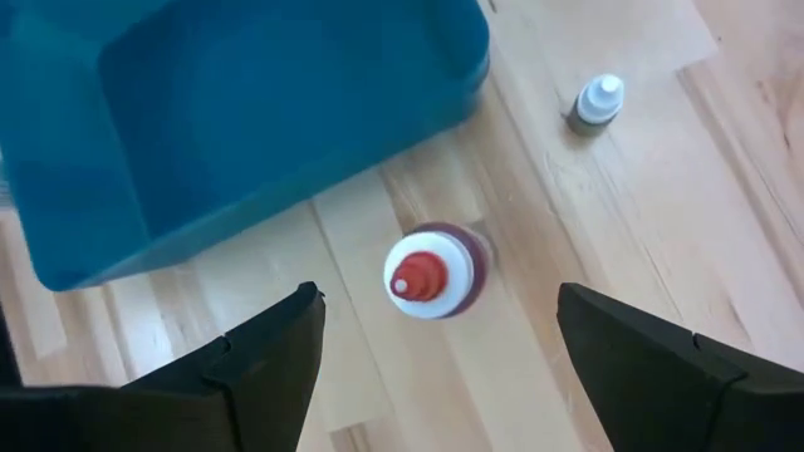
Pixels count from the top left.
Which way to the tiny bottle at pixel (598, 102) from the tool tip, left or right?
right
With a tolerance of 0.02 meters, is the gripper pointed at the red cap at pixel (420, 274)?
yes
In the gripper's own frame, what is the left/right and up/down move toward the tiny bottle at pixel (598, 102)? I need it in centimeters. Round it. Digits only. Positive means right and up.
(7, 5)
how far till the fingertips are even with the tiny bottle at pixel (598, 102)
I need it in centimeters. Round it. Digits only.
8
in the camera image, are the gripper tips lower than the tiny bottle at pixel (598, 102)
yes
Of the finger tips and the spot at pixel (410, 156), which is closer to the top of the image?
the spot at pixel (410, 156)
